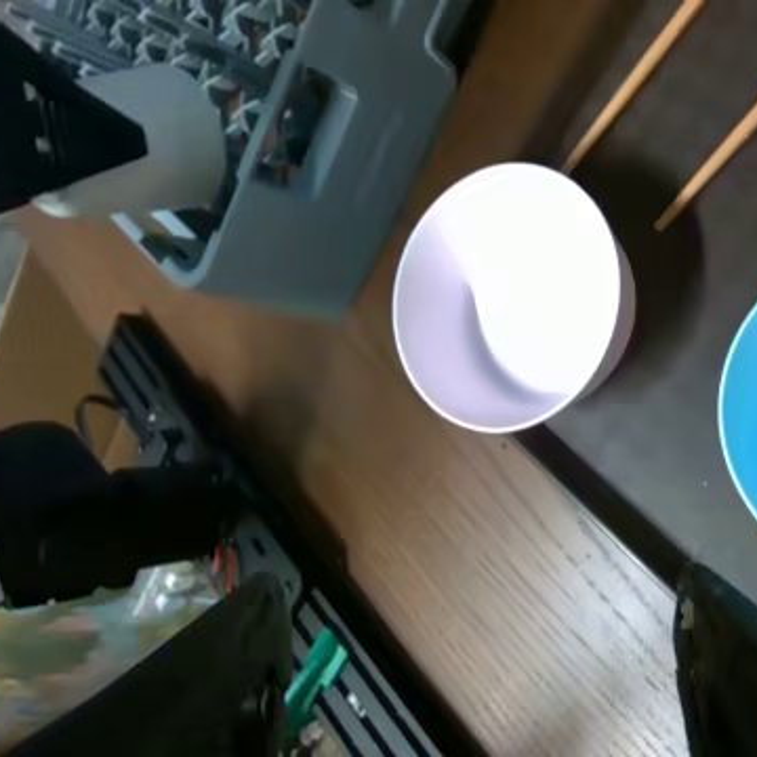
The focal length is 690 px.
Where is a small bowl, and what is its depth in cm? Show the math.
Location: (514, 280)
Opposite edges: (440, 199), (573, 398)
Size in the image = √((573 − 440)² + (398 − 199)²) = 239 px
Real size ≈ 11.4 cm
Depth = focal length × real size / size in the image = 690 × 11.4 / 239 = 32.9 cm
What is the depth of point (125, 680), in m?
0.07
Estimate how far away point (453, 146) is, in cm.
38.3
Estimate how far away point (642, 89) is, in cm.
31.6
